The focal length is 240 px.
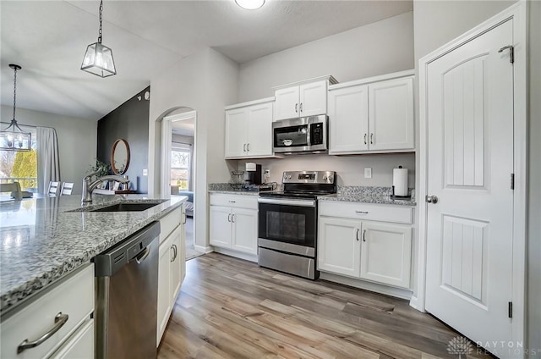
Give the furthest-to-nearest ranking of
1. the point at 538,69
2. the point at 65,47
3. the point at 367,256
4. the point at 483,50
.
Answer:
the point at 65,47 > the point at 367,256 > the point at 483,50 > the point at 538,69

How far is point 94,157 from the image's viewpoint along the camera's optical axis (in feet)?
20.5

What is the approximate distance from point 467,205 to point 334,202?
1.06 meters

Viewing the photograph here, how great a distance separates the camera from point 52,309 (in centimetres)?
57

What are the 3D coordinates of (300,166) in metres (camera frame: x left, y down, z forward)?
(-0.41, -0.18, 3.32)

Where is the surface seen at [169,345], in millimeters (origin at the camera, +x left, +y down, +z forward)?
(645, 1060, 1533)

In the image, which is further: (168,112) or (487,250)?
(168,112)

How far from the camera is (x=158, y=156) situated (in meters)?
4.22

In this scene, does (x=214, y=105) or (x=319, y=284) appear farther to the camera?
(x=214, y=105)

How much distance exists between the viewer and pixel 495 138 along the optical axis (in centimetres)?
148

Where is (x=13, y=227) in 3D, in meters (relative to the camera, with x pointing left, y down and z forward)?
(0.97, 0.18, 0.90)

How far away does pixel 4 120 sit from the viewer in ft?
16.1

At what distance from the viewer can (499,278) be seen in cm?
145

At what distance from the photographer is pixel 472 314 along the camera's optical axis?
5.20 ft

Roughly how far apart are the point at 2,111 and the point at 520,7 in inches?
304

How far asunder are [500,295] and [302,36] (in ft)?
10.8

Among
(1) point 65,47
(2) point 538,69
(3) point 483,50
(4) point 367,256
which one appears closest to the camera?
(2) point 538,69

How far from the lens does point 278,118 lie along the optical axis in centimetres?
311

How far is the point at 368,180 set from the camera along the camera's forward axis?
284 cm

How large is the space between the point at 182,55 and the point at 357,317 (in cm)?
400

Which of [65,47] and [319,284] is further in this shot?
[65,47]

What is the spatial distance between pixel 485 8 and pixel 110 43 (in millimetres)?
4114

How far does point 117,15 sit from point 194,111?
4.51ft
